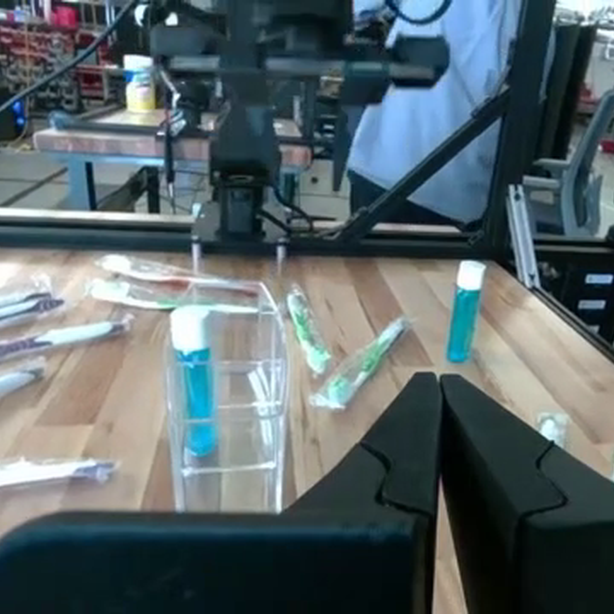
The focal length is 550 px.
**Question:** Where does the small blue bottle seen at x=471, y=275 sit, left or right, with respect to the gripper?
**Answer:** Right

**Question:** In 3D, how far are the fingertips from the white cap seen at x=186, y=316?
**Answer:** 286 millimetres

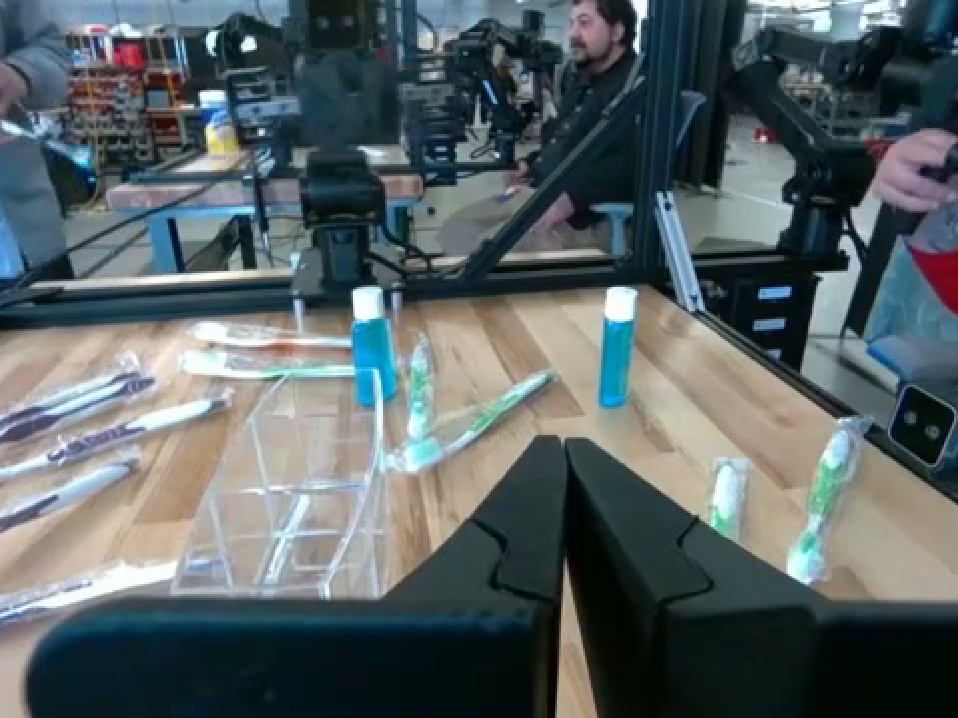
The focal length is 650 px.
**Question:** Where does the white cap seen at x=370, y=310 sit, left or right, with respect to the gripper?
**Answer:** Left

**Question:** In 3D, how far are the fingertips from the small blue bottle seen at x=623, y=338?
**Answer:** 430 millimetres

